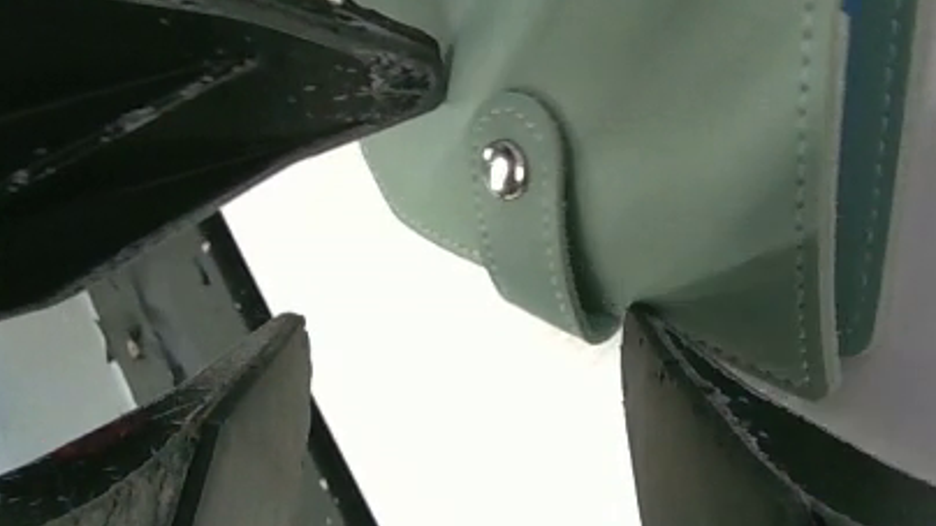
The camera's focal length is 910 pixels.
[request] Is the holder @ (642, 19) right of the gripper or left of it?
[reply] right
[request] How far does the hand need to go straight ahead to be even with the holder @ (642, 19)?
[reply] 1.8 cm
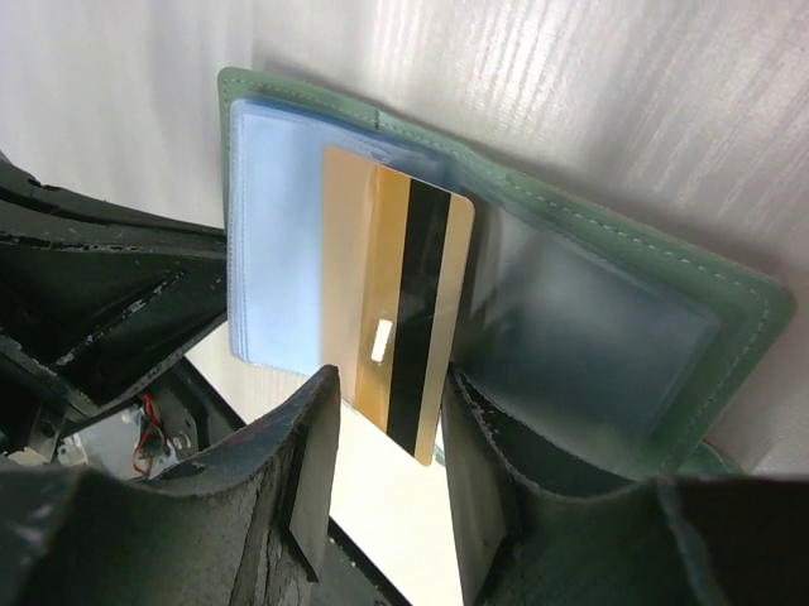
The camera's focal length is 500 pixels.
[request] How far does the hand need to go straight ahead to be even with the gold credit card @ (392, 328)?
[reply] 0.6 cm
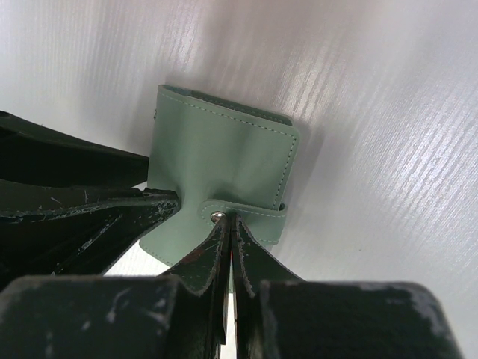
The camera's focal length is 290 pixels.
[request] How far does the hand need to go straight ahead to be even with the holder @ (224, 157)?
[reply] 2.0 cm
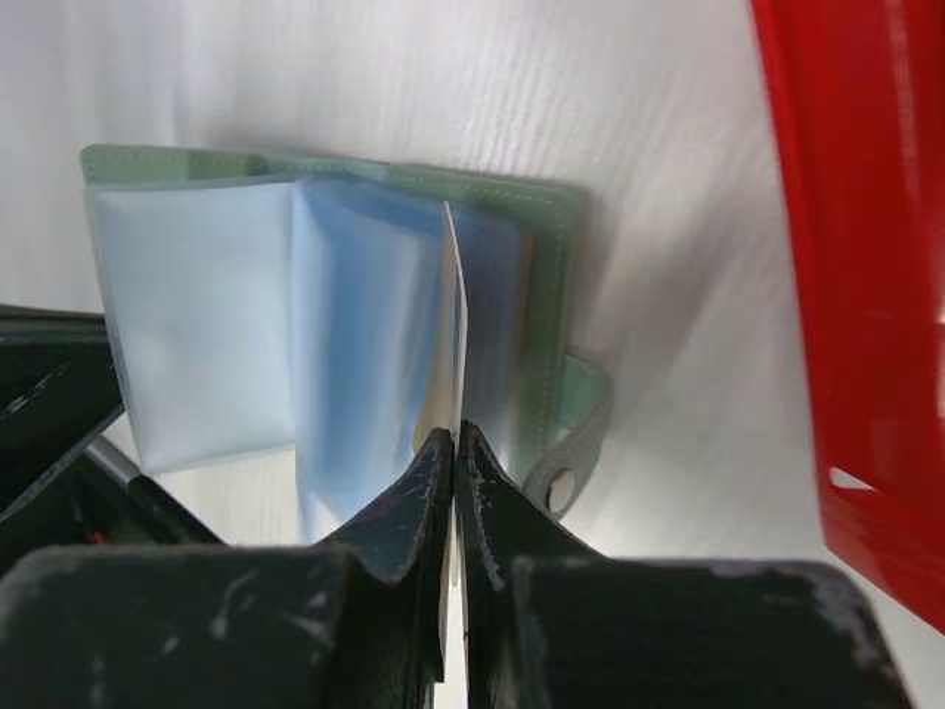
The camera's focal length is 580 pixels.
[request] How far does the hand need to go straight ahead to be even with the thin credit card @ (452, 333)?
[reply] 1.8 cm
